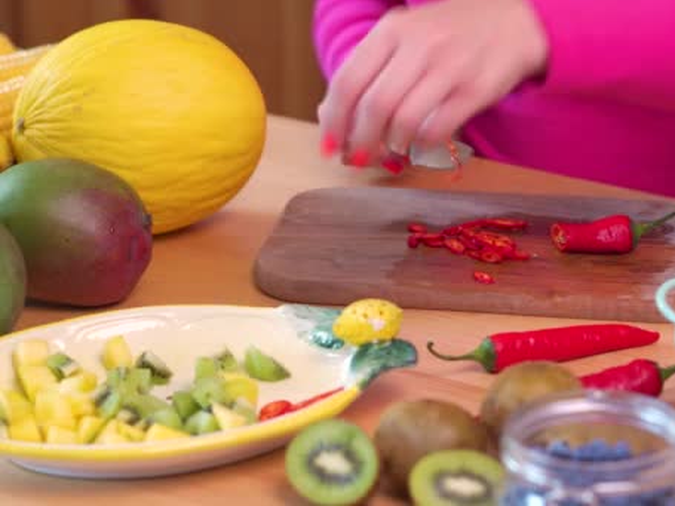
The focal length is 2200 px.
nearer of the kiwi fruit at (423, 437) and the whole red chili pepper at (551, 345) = kiwi fruit
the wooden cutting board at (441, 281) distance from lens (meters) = 1.37
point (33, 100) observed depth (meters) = 1.44
